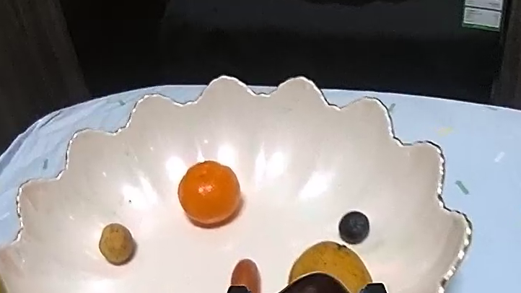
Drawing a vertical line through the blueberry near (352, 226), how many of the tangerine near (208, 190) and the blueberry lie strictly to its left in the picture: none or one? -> one
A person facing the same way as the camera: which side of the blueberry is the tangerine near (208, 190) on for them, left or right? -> left
